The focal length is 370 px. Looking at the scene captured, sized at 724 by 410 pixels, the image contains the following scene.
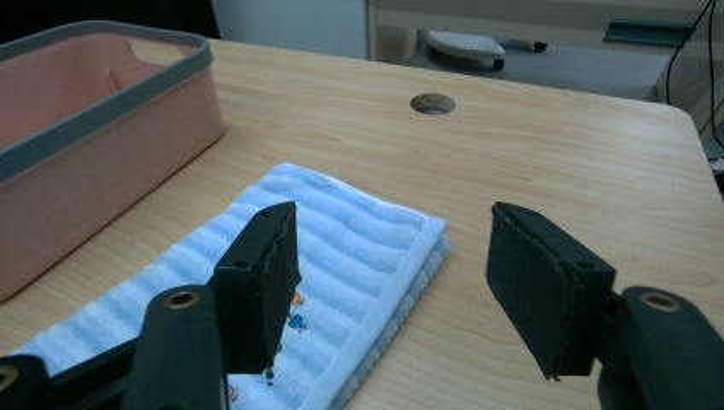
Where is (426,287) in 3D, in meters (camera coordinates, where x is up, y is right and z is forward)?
(-0.053, 0.041, 0.235)

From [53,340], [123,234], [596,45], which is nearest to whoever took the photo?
[53,340]

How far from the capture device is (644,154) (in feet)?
1.07

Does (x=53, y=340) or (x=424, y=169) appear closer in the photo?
(x=53, y=340)

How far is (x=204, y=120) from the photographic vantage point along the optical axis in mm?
339

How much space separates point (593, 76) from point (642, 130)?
1.62 meters

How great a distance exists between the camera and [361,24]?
4.598 ft

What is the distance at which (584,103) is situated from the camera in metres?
0.40

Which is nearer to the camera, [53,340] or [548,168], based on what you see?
[53,340]

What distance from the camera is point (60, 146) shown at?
232mm

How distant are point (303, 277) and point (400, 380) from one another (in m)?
0.08

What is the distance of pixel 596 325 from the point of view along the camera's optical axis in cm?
6.9

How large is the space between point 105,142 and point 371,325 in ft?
0.73

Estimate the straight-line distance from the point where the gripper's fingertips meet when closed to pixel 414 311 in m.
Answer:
0.13

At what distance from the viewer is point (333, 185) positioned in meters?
0.28

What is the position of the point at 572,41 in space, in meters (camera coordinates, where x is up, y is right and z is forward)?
(0.523, 0.679, 1.183)

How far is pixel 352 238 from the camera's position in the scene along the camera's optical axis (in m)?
0.25

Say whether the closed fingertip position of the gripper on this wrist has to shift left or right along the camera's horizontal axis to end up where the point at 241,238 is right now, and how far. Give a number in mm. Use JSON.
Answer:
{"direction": "left", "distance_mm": 35}

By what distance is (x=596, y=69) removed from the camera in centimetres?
172.8

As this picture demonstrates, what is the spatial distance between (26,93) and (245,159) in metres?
0.23

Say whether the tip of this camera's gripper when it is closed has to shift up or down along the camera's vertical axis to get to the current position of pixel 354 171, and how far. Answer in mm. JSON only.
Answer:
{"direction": "up", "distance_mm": 35}

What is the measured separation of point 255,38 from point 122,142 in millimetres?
1498

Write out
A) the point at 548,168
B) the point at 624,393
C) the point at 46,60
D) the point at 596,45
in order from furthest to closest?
the point at 596,45
the point at 46,60
the point at 548,168
the point at 624,393

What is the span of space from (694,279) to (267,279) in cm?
27.9

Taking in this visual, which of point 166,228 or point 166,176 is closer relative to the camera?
point 166,228

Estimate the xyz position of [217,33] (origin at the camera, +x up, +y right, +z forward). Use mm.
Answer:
(667, -559, 1438)

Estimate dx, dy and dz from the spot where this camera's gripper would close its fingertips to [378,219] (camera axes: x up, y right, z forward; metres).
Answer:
(-0.004, 0.003, 0.147)
